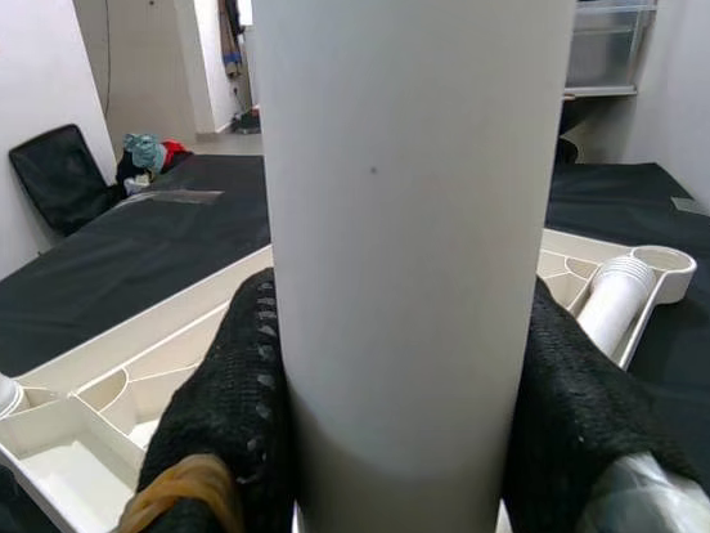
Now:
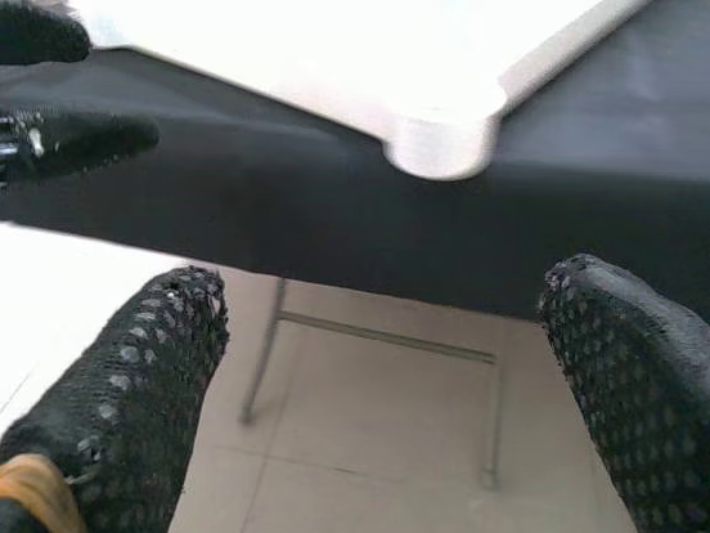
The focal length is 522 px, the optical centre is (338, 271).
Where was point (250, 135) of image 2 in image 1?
out of view
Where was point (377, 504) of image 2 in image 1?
out of view
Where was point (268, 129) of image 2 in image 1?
out of view
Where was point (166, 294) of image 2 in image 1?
on the gripper
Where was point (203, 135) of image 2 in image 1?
out of view
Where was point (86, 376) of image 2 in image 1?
on the gripper
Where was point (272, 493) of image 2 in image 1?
out of view
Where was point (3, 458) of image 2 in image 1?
on the gripper
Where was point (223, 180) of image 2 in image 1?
out of view
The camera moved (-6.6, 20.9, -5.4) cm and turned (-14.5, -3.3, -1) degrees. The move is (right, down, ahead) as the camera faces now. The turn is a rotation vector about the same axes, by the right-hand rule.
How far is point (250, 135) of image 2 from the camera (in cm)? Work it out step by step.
Match in image 1: out of view, so can't triangulate
Estimated depth ≈ 30.4 cm
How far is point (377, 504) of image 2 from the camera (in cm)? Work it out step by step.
Match in image 1: out of view, so can't triangulate
Estimated depth ≈ 83.0 cm
